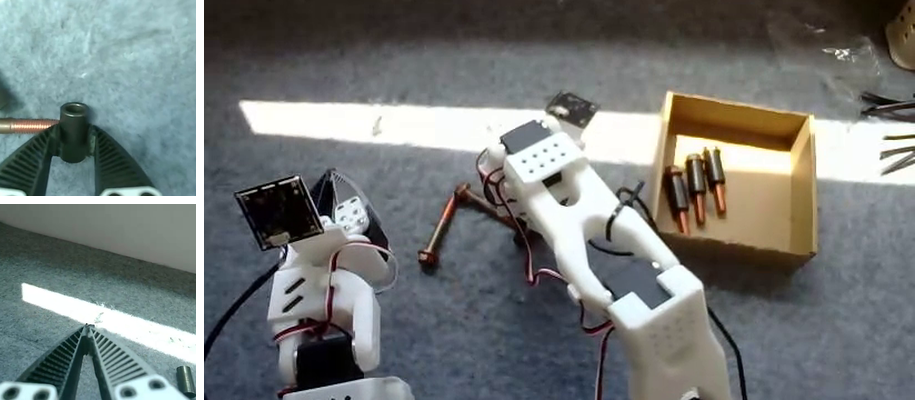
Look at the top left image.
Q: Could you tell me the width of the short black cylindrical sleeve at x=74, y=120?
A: A grasp on the short black cylindrical sleeve at x=74, y=120 requires a jaw opening of about 1.7 centimetres.
